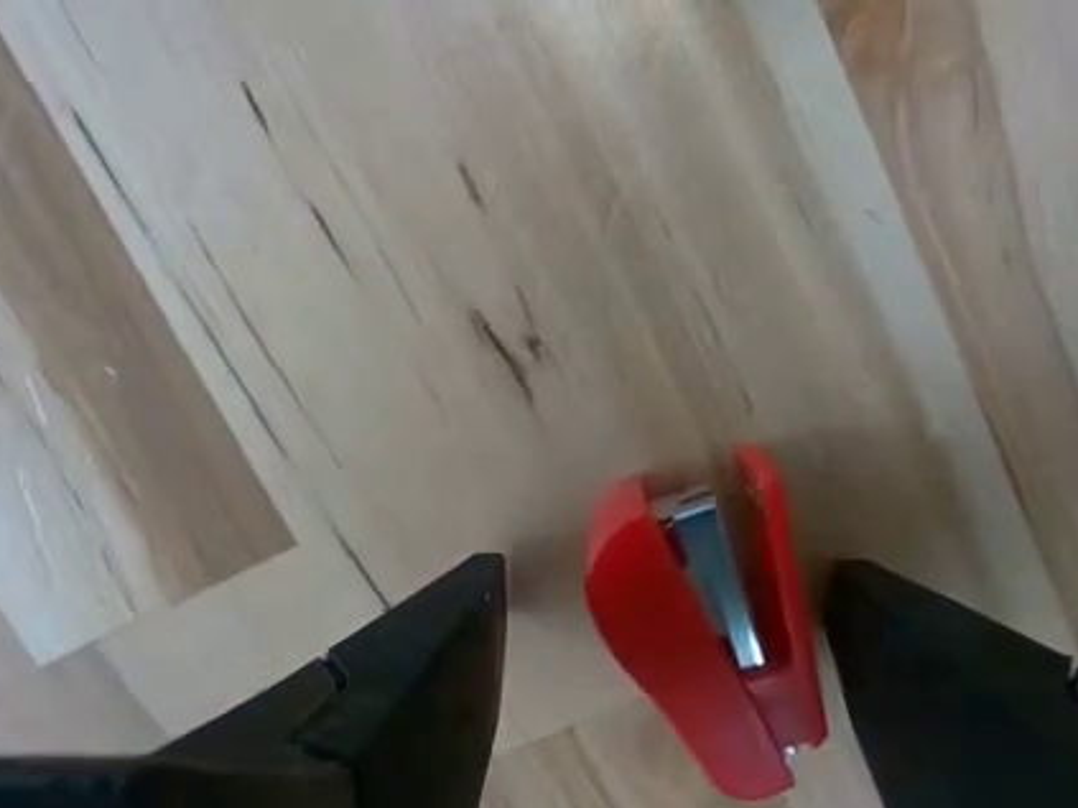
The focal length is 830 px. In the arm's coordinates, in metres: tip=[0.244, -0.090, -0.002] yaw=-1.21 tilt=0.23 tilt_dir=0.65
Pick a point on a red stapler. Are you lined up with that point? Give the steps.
Red stapler: pixel (709, 620)
Going straight down, the gripper lands at: (675, 610)
Offset right in the picture ~ 0.003 m
Offset up in the picture ~ 0.003 m
Picture right, in the arm's axes = (cos(yaw), sin(yaw)) = (cos(-1.21), sin(-1.21)) = (0.353, -0.936)
Picture up, in the arm's axes = (-sin(yaw), cos(yaw)) = (0.936, 0.353)
Move = offset right * picture right + offset up * picture up = 0.003 * (0.353, -0.936) + 0.003 * (0.936, 0.353) = (0.004, -0.002) m
New position = tip + move = (0.244, -0.090) + (0.004, -0.002) = (0.248, -0.092) m
Length of the move = sqrt(0.004**2 + (-0.002)**2) = 0.004 m
Lined up (within 0.02 m)? 0.004 < 0.02, so yes
